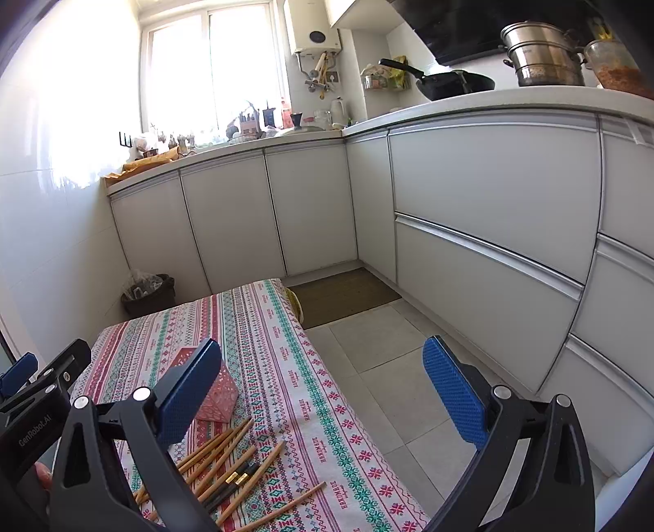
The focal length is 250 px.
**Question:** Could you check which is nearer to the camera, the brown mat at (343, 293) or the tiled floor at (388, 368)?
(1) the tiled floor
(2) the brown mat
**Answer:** 1

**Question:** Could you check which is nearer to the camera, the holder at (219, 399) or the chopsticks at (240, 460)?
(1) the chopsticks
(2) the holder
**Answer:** 1

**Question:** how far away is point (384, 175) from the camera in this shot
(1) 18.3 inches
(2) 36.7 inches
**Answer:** 2

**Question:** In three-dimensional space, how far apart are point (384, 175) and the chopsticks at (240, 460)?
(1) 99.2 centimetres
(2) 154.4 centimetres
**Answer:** 1

